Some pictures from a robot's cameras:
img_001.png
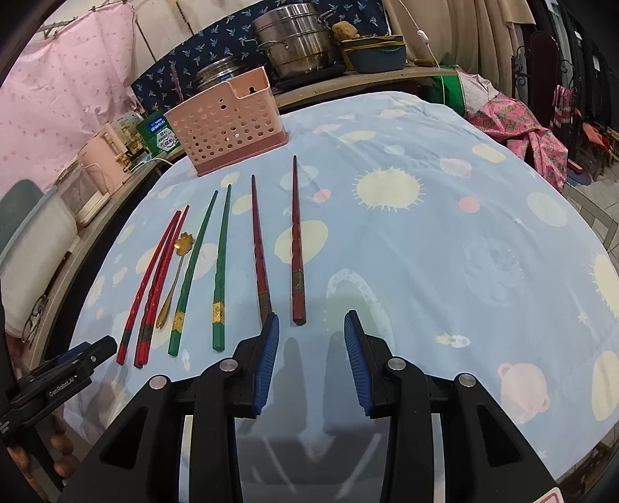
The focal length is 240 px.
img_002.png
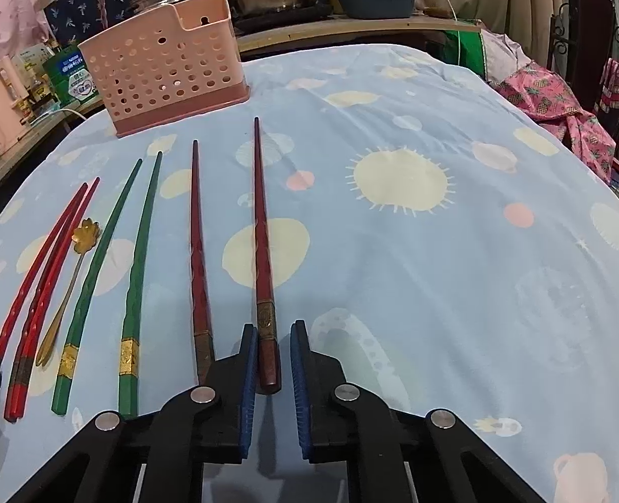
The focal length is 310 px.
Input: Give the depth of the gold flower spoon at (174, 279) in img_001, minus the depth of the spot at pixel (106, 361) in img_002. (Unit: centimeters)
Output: 9.8
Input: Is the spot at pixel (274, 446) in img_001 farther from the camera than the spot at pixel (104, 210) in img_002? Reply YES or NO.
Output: NO
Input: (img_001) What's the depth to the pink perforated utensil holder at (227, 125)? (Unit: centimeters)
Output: 33.7
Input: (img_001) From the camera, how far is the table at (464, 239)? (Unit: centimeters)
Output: 14.8
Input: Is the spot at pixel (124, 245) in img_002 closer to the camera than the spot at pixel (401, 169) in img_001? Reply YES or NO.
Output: YES
